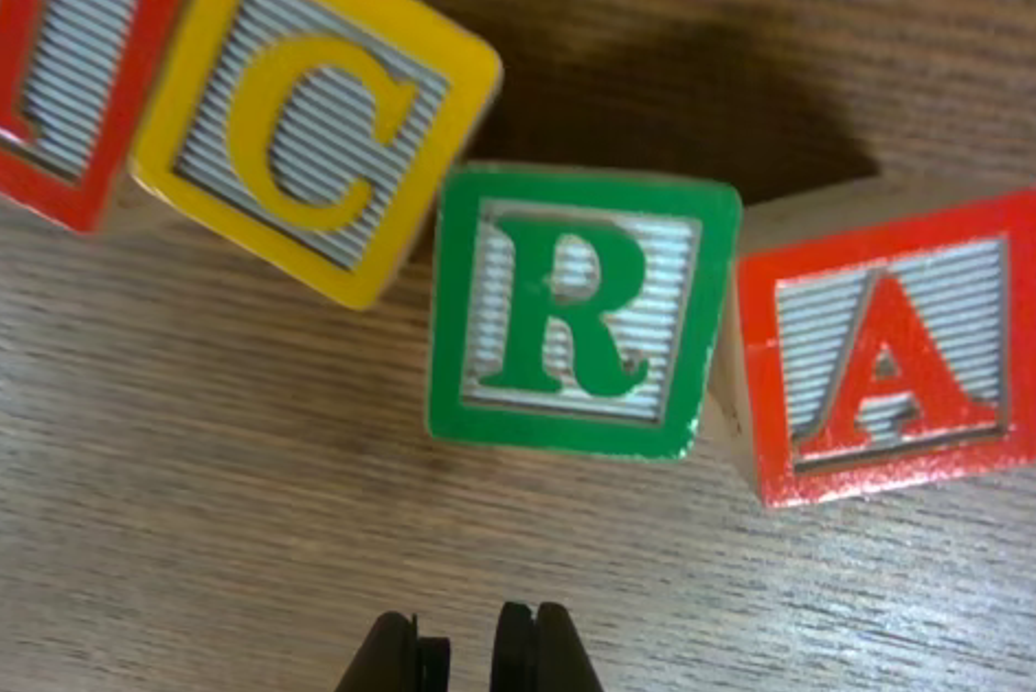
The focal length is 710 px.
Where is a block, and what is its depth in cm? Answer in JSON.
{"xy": [587, 253], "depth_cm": 7.4}
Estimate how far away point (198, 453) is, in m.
0.12
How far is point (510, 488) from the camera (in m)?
0.12
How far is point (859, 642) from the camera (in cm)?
12.0
